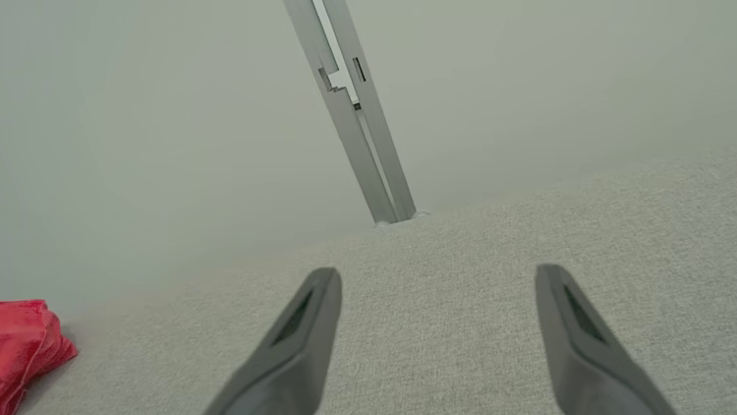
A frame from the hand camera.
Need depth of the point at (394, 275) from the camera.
38.7 centimetres
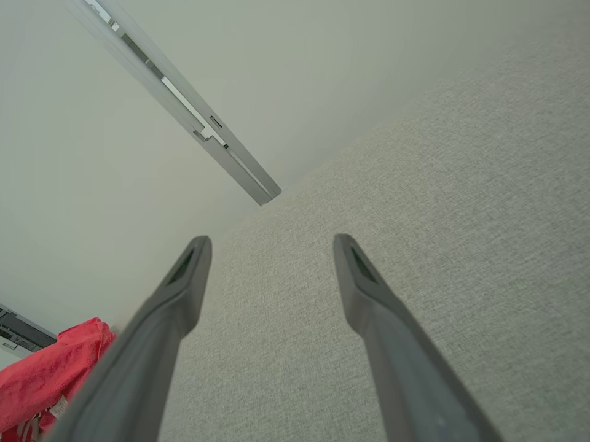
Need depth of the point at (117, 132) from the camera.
69.0 centimetres
